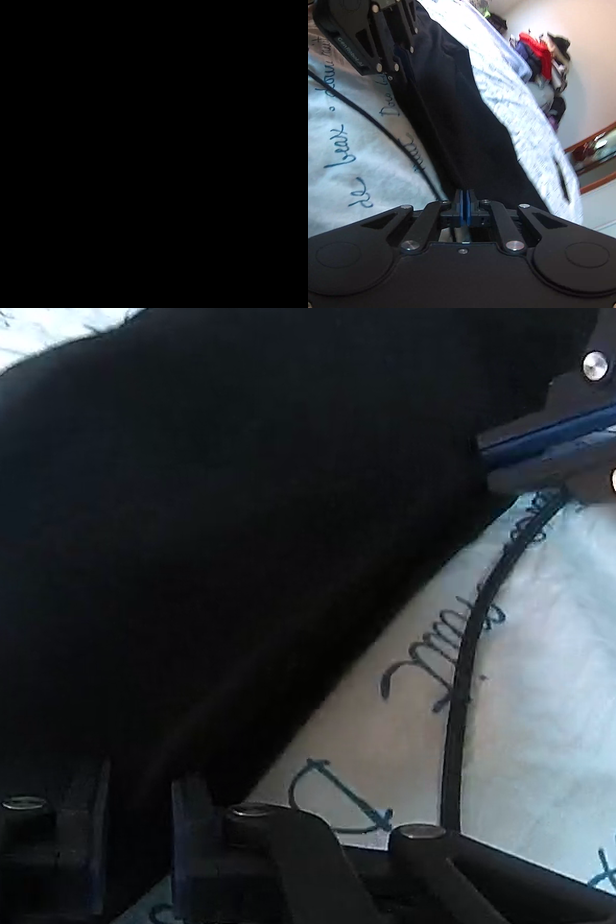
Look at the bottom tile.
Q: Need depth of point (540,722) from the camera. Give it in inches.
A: 6.3 in
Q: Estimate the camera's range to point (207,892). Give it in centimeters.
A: 9.5 cm
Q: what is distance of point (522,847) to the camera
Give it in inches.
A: 5.5 in
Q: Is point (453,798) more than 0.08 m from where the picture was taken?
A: Yep
